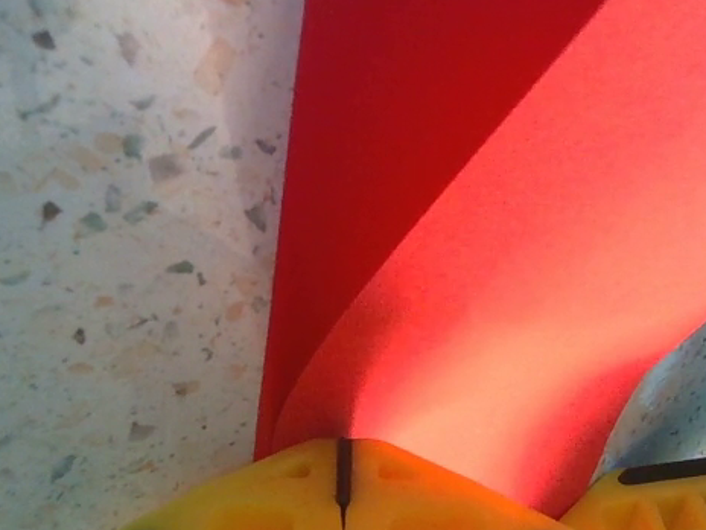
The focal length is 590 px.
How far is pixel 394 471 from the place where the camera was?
8.0 cm

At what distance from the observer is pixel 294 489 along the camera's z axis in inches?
2.89

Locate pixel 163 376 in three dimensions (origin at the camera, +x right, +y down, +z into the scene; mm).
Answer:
(-23, 13, 70)

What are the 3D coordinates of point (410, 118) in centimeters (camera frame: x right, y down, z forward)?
(0.7, -1.8, 7.3)

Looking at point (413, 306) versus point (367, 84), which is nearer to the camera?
point (367, 84)

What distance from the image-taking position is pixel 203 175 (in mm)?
63

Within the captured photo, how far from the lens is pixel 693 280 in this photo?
0.143 m

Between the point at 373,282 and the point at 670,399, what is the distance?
125 mm

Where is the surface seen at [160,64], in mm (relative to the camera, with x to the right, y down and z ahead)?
(-19, -19, 56)

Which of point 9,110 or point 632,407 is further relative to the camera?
point 632,407

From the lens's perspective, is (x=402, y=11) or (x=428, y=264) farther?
(x=428, y=264)

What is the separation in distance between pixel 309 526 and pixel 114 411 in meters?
0.026

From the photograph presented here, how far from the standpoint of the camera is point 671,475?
15.4 cm

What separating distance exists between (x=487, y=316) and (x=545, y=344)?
0.076 feet

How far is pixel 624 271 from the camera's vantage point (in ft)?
0.405

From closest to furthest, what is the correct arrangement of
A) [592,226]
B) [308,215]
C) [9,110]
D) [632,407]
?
[9,110], [308,215], [592,226], [632,407]

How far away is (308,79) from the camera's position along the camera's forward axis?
0.215 ft

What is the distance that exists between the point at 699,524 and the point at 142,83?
154 mm

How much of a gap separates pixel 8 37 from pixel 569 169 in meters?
0.081

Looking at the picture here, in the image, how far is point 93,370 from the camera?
0.213ft

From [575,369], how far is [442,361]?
4.6 cm

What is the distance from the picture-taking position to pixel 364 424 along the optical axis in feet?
0.308

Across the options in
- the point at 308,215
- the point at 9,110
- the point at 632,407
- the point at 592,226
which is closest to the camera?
the point at 9,110
